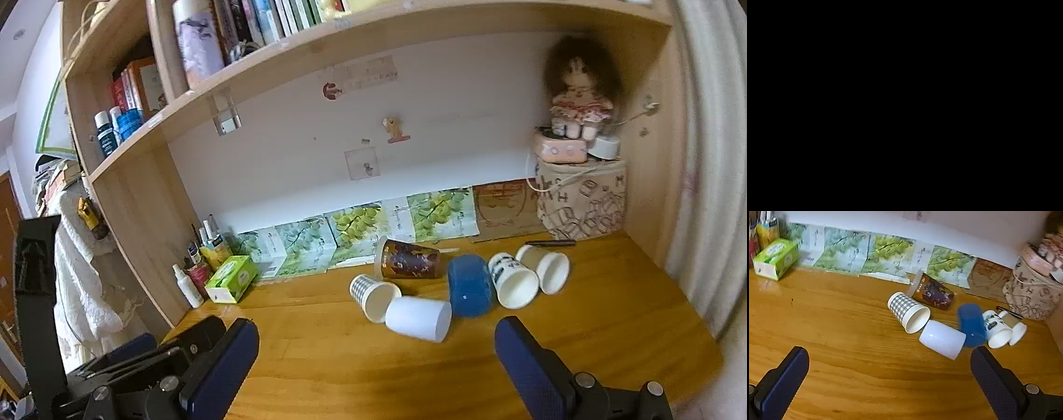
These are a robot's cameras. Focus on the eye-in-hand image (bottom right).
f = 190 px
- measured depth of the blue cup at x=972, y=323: 42.4 centimetres
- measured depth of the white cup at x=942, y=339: 37.7 centimetres
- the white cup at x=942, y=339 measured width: 5.9 centimetres
